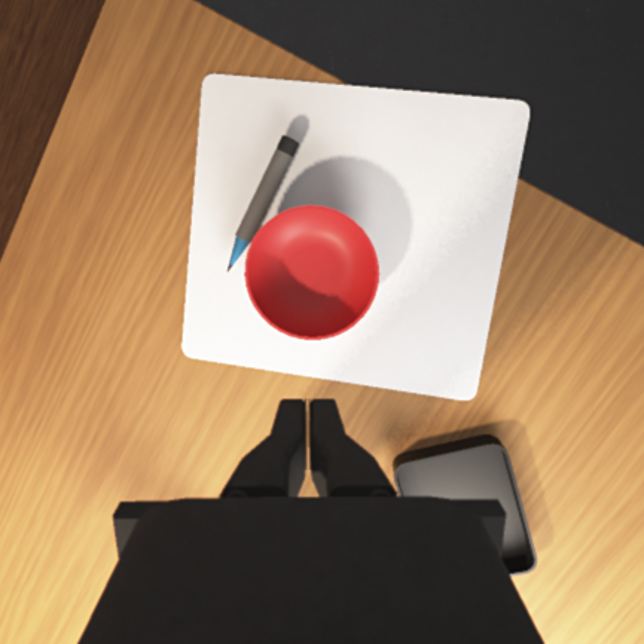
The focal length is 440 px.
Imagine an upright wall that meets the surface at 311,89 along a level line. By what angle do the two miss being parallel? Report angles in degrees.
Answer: 88
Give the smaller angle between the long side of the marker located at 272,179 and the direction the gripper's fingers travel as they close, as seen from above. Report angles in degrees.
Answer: 62
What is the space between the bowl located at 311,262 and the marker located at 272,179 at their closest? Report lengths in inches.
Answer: 0.5
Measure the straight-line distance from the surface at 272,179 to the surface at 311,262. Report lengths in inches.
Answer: 3.3
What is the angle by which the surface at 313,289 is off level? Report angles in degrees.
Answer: 0
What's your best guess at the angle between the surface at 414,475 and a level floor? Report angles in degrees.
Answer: 0
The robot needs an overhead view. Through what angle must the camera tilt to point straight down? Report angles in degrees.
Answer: 13
